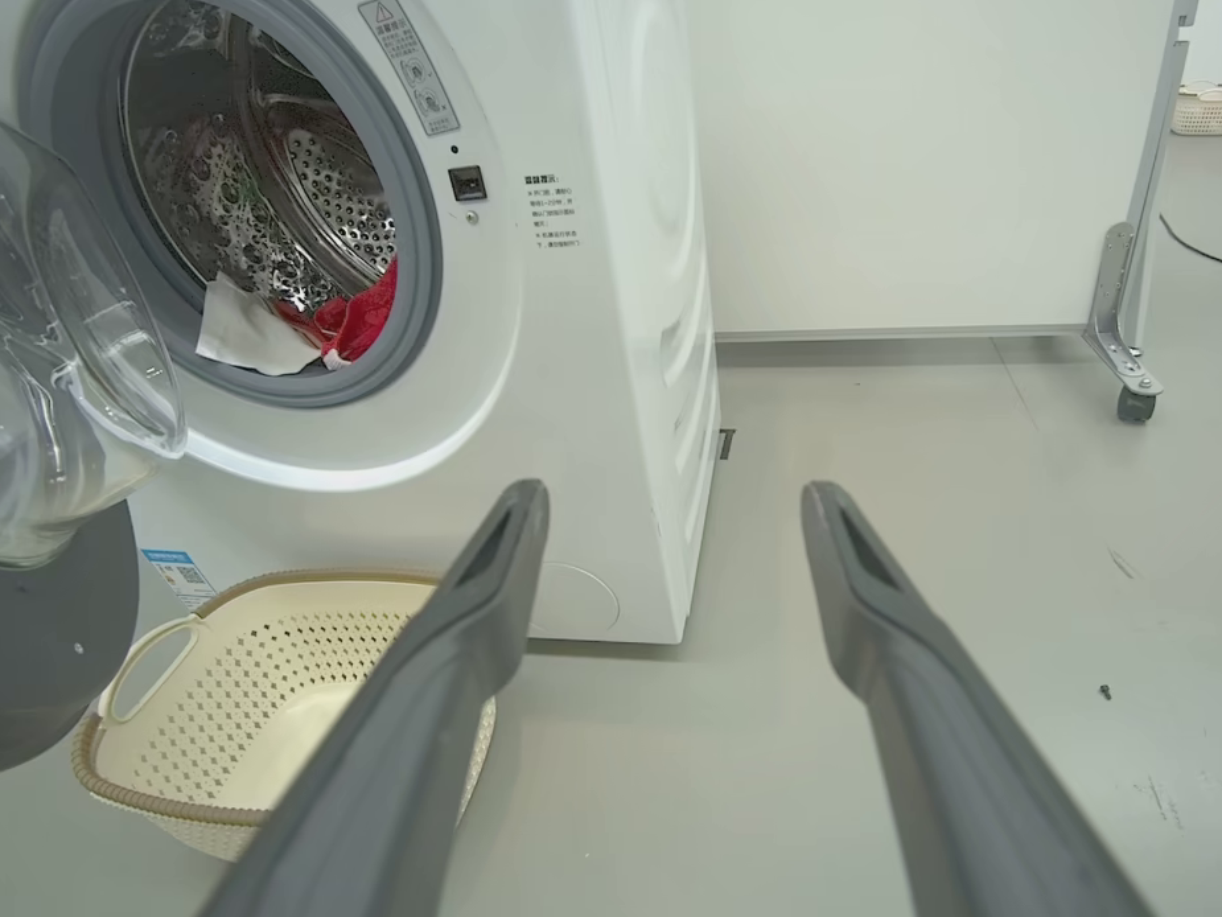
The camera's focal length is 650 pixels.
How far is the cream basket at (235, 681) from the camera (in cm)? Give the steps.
True size ≈ 23.1 cm
Edge pixels: (140, 813), (316, 572)
Apparent size = √((316 − 140)² + (813 − 572)²) = 298 px
Distance from the camera = focal length × true size / apparent size = 650 × 23.1 / 298 = 50.4 cm
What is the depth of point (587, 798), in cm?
50.4
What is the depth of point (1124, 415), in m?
0.804
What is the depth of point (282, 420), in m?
0.551
